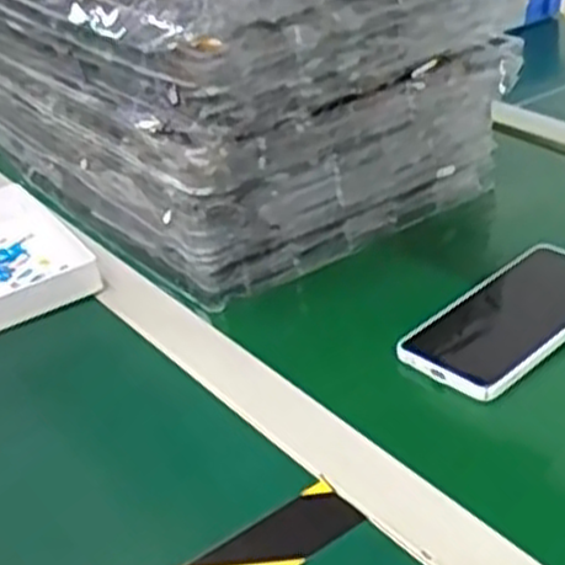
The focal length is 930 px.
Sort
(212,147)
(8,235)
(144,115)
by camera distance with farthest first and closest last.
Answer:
(8,235), (144,115), (212,147)

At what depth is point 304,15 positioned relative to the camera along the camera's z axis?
2.238ft

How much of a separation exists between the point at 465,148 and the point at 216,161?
0.818ft

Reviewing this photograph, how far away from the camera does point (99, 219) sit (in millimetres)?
803

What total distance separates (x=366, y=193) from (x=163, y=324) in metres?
0.192

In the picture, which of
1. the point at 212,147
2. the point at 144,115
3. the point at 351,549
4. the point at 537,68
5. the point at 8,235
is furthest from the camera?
the point at 537,68

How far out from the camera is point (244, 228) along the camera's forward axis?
0.684 meters

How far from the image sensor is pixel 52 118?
873 millimetres

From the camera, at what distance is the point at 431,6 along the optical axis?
739 mm

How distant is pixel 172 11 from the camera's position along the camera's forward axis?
71.0cm

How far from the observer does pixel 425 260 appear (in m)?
0.798

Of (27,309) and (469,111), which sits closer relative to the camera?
(27,309)

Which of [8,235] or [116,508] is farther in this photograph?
[8,235]

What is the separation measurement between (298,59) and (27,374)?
29.8cm

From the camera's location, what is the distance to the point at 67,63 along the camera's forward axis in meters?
0.779

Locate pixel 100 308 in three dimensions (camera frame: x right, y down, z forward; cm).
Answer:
(-13.4, 2.0, 70.1)

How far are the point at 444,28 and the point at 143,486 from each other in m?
0.435

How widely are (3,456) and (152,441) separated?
106mm

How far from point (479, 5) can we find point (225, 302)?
32.4cm

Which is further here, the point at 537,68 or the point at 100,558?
the point at 537,68

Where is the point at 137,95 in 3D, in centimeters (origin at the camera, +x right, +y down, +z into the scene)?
(-10.8, -13.9, 71.5)

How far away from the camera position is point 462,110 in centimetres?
77.0

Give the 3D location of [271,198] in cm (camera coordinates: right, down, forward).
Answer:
(-0.8, -6.1, 68.5)
